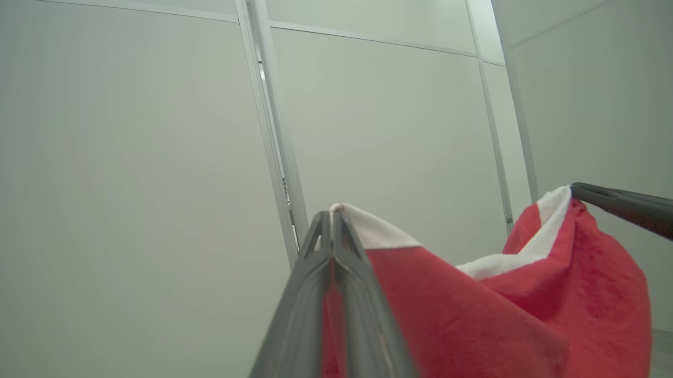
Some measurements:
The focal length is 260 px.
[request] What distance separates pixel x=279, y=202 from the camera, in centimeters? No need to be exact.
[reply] Around 66 cm.
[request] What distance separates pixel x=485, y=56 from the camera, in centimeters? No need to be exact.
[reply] Around 112 cm.
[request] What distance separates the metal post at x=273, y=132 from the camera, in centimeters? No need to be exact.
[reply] Around 66 cm.
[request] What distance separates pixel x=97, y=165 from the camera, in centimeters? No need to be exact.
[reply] Around 48 cm.
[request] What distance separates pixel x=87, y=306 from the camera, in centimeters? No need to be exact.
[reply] Around 45 cm.
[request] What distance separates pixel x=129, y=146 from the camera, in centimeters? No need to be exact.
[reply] Around 51 cm.
